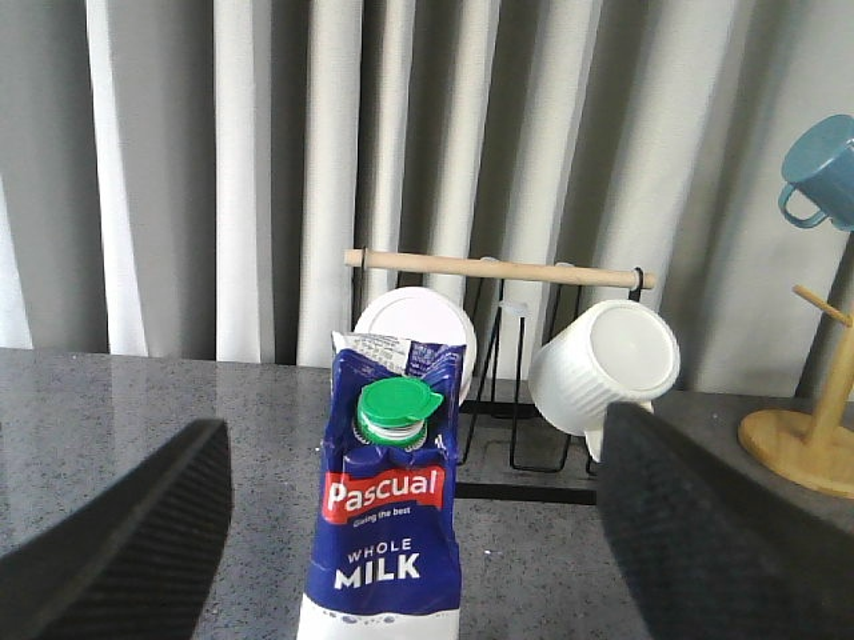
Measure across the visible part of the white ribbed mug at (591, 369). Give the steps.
Real size ~ 11.7 cm
Edges: (534, 401), (669, 327)
Apparent size = sqrt((669 - 534)**2 + (401 - 327)**2) = 154 px
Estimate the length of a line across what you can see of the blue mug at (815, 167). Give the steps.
Real size ~ 8.3 cm
Edges: (815, 124), (815, 224)
Apparent size = 224 - 124 = 100 px
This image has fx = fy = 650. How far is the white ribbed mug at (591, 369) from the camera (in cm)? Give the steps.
Depth = focal length * real size / apparent size = 650 * 11.7 / 154 = 49.4 cm
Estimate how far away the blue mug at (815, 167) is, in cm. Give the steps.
Depth = focal length * real size / apparent size = 650 * 8.3 / 100 = 54.0 cm
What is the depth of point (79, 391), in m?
0.607
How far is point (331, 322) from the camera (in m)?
0.673
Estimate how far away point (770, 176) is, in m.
0.660
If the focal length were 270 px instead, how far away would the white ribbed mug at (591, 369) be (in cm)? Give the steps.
Depth = focal length * real size / apparent size = 270 * 11.7 / 154 = 20.5 cm
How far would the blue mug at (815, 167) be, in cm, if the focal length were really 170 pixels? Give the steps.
Depth = focal length * real size / apparent size = 170 * 8.3 / 100 = 14.1 cm
